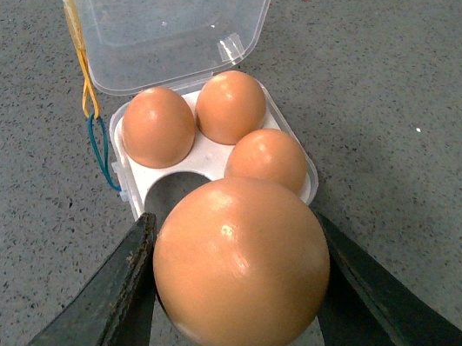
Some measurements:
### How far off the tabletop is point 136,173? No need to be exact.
3 centimetres

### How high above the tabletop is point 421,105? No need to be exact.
0 centimetres

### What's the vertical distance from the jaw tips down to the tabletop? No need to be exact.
11 centimetres

